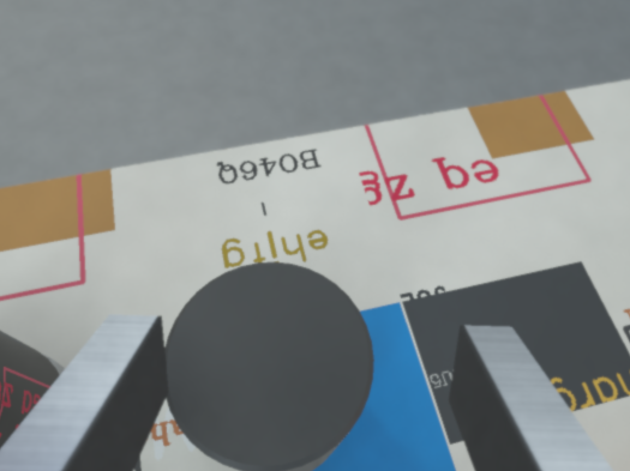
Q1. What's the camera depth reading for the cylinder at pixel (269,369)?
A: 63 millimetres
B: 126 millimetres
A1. B

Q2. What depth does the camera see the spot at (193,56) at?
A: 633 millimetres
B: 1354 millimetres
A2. B

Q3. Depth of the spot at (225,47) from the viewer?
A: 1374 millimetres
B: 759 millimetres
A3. A

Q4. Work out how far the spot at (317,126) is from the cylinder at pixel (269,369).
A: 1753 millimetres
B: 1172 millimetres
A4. B

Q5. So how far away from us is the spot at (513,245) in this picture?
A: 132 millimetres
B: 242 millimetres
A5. B

